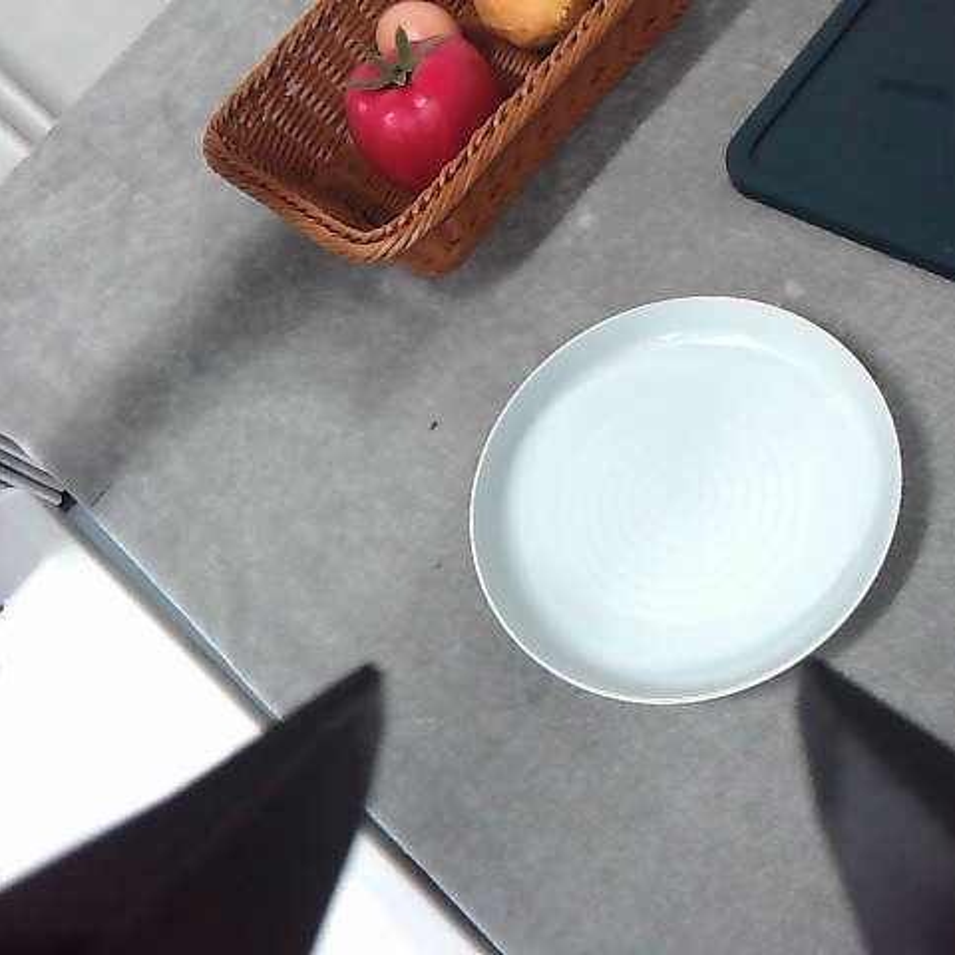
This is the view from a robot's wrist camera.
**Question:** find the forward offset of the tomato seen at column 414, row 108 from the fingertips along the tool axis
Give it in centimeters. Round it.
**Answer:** Around 40 cm

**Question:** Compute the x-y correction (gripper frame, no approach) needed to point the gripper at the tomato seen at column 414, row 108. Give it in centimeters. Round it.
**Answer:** 9 cm to the left, then 8 cm up

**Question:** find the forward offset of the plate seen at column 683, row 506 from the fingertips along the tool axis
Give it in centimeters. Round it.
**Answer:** Around 25 cm

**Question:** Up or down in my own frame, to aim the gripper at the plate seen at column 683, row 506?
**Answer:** Down

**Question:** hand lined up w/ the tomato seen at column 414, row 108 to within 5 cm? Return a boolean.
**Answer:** False

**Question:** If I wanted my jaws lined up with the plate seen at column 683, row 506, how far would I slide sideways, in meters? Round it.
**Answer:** 0.04 m to the right

